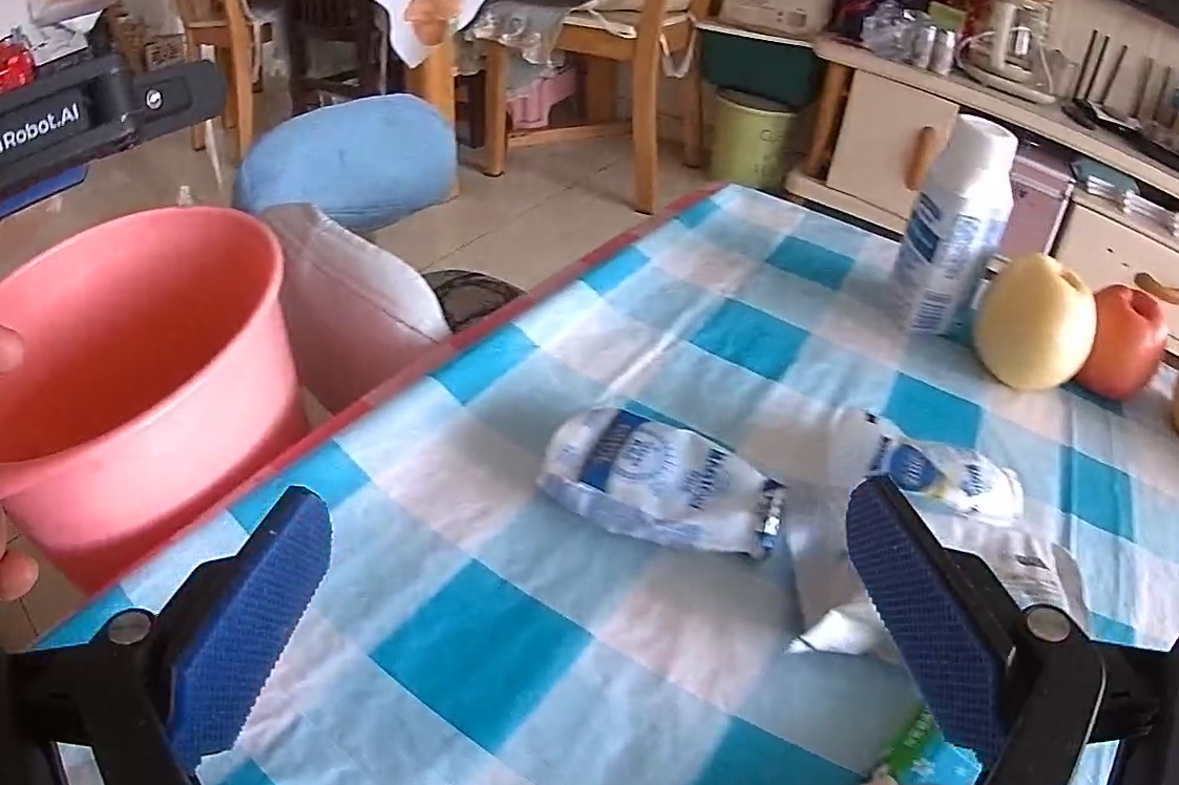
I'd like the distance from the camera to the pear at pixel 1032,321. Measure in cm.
Approximately 30.0 cm.
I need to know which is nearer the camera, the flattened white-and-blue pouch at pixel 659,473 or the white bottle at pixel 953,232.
The flattened white-and-blue pouch is in front.
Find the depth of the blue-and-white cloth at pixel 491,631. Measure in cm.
It's roughly 20.1 cm from the lens.
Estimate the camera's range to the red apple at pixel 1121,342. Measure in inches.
That's 11.6 in.
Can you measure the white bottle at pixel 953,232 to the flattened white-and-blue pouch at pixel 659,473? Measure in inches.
The distance is about 8.9 in.
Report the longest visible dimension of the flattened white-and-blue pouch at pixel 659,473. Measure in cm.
About 9.4 cm.
